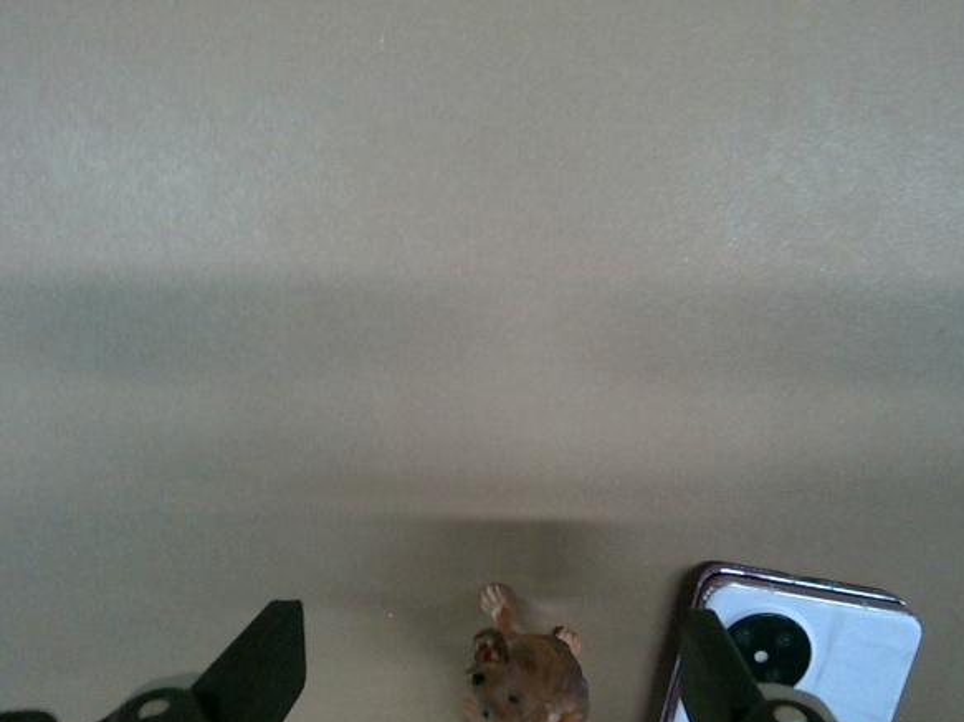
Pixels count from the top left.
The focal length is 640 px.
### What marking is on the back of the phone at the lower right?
It has a large round black camera area.

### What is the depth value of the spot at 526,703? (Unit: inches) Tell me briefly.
Roughly 6.1 in from the viewpoint.

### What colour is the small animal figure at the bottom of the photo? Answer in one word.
Brown

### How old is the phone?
Can't tell from the photo.

